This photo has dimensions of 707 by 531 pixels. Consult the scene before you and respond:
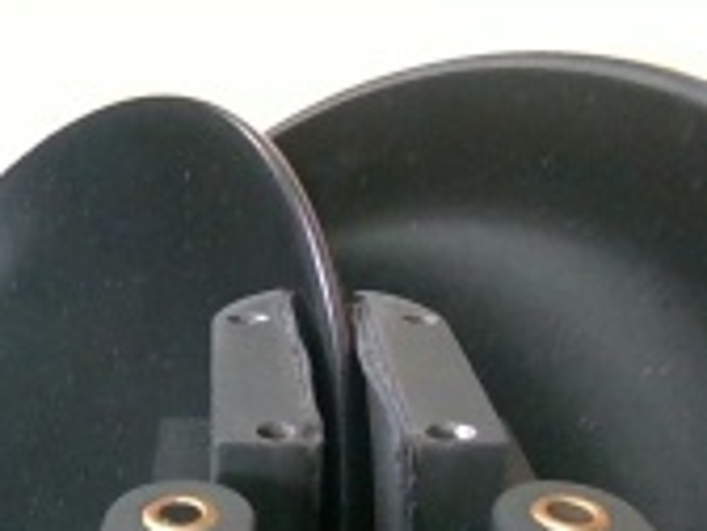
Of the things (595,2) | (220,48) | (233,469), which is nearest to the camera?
(233,469)

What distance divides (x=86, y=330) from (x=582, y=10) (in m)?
0.127

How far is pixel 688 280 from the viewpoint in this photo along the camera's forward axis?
0.130 meters

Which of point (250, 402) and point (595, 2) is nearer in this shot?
point (250, 402)

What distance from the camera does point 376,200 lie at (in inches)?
6.87

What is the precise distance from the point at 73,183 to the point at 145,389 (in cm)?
5.1

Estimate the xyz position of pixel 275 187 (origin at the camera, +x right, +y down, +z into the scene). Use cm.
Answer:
(-1.1, -1.1, 12.9)

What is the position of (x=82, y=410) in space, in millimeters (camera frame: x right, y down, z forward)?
(-57, 30, 184)

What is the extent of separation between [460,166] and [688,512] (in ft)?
0.219

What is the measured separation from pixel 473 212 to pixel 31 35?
40.7 cm

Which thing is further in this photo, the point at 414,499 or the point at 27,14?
the point at 27,14

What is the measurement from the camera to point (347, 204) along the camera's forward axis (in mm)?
180

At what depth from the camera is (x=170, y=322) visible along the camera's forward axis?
17.3cm

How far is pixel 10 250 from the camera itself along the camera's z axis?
0.680ft

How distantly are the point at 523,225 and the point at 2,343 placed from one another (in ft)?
0.400

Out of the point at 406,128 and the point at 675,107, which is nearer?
the point at 675,107

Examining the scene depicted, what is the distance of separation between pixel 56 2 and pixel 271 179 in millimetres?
409

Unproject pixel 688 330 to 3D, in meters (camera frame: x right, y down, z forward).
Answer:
(0.045, 0.009, 0.129)

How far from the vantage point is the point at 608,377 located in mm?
137

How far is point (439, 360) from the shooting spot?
9.0 centimetres

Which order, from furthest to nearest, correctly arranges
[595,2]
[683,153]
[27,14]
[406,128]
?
[27,14] → [595,2] → [406,128] → [683,153]

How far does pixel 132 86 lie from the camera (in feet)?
1.181

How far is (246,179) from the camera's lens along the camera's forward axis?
5.92 inches
